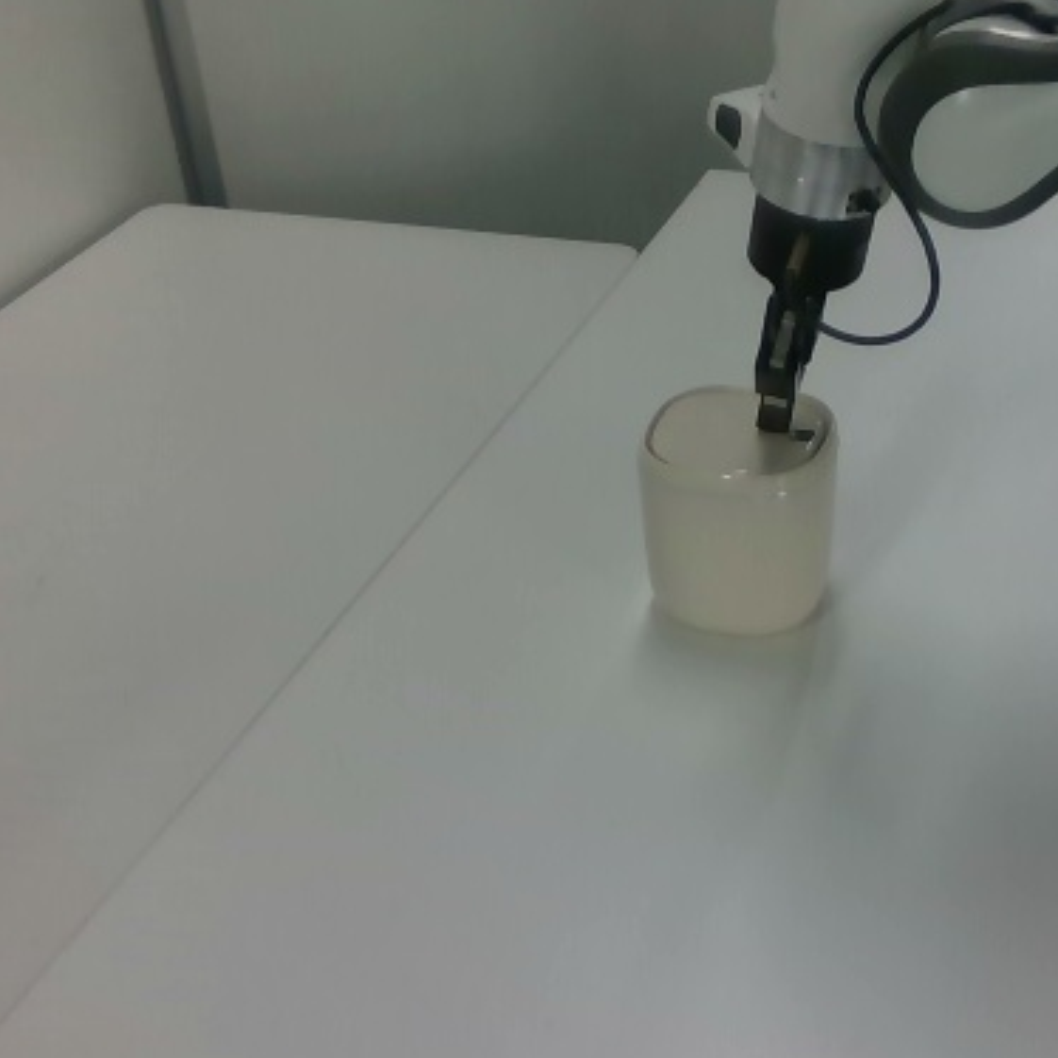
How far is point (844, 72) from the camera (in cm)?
95.8
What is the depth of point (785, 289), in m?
1.07
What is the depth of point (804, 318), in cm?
107.7
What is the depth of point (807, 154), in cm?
99.7
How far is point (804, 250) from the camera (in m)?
1.05
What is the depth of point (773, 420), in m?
1.17
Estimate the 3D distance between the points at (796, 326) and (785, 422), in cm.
10.4
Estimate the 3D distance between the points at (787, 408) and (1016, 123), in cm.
32.5
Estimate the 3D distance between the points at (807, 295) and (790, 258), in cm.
2.7
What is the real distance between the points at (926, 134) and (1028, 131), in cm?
5.1
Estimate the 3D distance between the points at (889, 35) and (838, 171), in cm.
8.3
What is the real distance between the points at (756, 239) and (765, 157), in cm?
5.9
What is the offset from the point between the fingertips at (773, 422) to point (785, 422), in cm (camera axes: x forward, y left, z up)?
-1.1, -0.7, -0.1
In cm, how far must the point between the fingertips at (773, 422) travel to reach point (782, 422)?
2.0
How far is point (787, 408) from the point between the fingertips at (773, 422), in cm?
2.2
